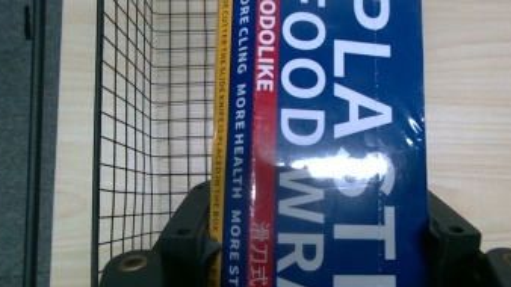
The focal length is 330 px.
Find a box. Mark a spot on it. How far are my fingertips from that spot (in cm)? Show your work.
Where the fingertips would meet: pixel (301, 203), depth ~ 11.4 cm
Box: pixel (319, 222), depth ~ 7.5 cm
Ahead = object depth - fingertip depth = 7.5 - 11.4 = -3.9 cm
Right of the fingertips ~ 0.1 cm
Down from the fingertips ~ 0.2 cm
Distance = sqrt(ahead**2 + right**2 + down**2) = sqrt((-3.9)**2 + 0.1**2 + 0.2**2) = 3.9 cm
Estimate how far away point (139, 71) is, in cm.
21.7
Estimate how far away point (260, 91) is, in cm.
7.7
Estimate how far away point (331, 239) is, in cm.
7.5
